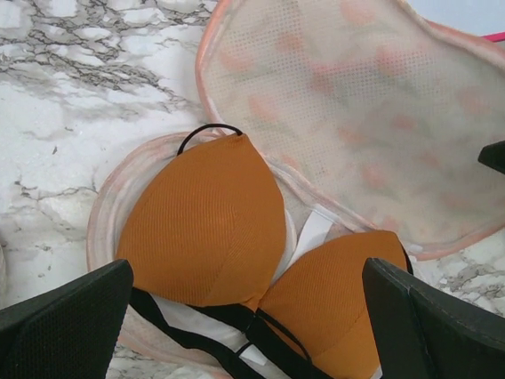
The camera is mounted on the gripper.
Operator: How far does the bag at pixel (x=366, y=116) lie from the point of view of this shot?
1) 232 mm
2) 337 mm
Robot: 2
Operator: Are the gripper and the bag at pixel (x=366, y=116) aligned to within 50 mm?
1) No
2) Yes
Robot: 1
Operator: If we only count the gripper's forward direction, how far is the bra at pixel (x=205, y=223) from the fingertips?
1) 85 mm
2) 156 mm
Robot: 1
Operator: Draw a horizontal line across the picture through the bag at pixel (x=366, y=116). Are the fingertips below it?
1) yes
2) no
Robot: 1
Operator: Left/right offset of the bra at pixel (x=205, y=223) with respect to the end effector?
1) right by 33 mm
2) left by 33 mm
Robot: 2
